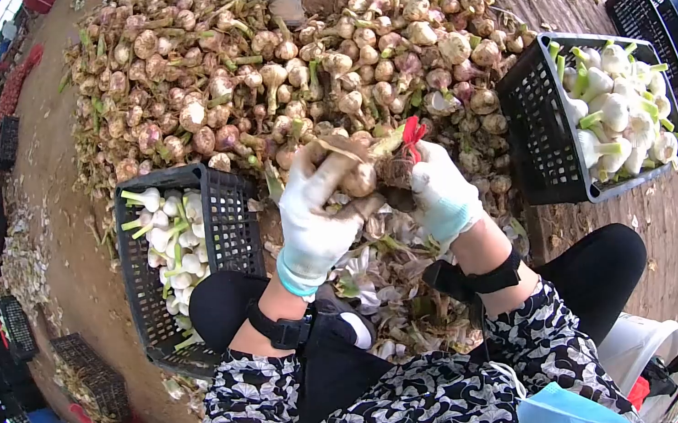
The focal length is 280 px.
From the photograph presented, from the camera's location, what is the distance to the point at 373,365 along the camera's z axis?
0.407m

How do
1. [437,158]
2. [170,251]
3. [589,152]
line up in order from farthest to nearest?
[170,251]
[589,152]
[437,158]

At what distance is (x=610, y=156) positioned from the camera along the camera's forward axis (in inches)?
10.93

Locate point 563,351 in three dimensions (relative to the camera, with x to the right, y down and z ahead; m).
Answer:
(0.219, 0.152, 0.190)

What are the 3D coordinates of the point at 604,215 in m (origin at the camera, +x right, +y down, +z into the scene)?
(0.653, 0.032, 0.467)

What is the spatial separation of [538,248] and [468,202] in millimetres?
461

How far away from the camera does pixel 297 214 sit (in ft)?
0.809

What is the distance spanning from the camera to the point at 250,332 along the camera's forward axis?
10.78 inches

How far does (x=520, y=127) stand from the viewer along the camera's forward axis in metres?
0.482

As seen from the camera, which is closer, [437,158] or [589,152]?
[437,158]

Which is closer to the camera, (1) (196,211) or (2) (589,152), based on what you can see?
(2) (589,152)

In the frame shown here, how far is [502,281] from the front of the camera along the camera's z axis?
244mm

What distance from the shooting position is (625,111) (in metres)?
0.234

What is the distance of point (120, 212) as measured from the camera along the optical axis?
1.702ft

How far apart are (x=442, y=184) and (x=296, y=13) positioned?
0.645m

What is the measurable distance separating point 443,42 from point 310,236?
482 millimetres

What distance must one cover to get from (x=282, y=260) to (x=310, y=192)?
8.2 centimetres

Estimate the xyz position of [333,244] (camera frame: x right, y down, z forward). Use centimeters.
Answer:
(-0.5, 3.0, 25.5)

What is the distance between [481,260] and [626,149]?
333mm

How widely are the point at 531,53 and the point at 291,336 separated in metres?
0.557

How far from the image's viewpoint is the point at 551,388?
125mm

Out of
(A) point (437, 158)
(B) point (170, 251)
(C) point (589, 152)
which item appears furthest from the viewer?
(B) point (170, 251)
